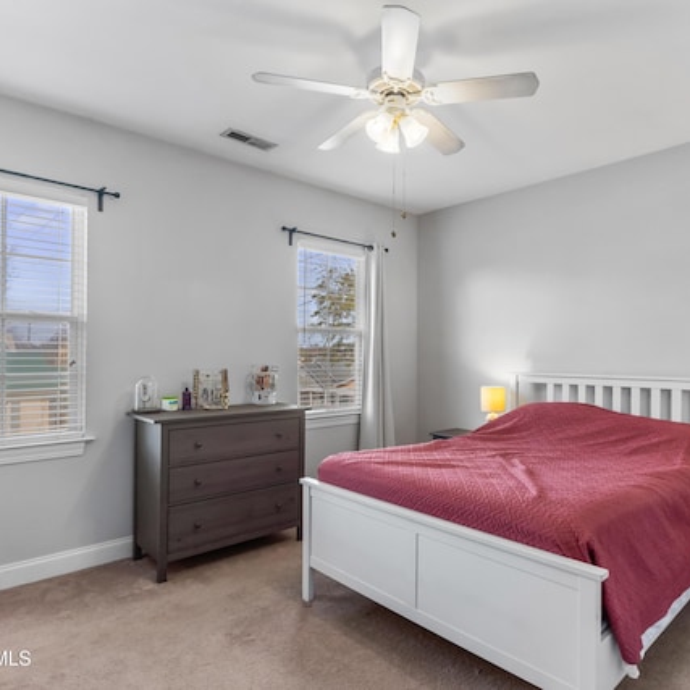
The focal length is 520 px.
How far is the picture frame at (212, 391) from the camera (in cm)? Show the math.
Opposite edges: (210, 371), (210, 409)
Actual size ≈ 27.5 cm
Apparent size = 409 − 371 = 38 px
Distance from the camera = focal length × actual size / apparent size = 520 × 27.5 / 38 = 376.3 cm
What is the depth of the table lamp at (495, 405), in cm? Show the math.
Opposite edges: (492, 385), (492, 419)
Actual size ≈ 28.2 cm
Apparent size = 419 − 385 = 34 px
Distance from the camera = focal length × actual size / apparent size = 520 × 28.2 / 34 = 431.3 cm
